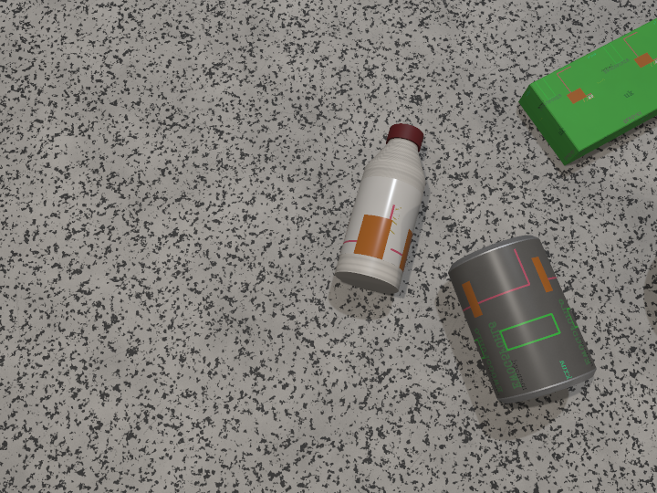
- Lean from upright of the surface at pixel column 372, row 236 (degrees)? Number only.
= 80
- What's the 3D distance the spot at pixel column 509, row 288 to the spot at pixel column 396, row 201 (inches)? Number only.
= 4
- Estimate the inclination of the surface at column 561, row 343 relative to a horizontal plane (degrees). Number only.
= 13
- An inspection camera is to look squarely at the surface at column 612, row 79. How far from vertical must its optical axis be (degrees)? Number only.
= 0
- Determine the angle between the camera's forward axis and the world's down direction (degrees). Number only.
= 15
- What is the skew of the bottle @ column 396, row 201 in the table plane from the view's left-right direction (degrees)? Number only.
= 74
